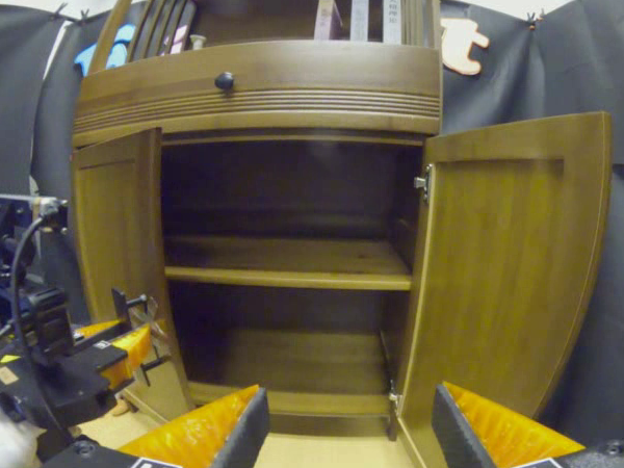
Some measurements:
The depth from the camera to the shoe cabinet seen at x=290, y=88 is 16 inches.
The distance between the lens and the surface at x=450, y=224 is 13 inches.
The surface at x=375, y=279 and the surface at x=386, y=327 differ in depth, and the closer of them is the surface at x=375, y=279.
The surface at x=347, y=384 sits 24 inches from the camera.
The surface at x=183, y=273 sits 19 inches from the camera.
